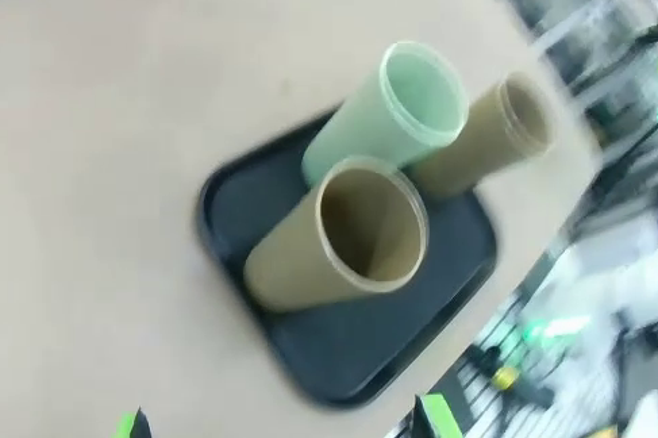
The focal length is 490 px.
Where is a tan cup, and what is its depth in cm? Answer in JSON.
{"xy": [353, 238], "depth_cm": 39.7}
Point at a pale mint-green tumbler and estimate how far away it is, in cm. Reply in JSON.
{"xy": [416, 102], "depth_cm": 41.8}
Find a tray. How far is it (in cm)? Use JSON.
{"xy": [343, 349], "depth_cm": 46.4}
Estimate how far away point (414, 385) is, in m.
0.487
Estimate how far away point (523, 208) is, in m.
0.633
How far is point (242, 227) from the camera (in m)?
0.453
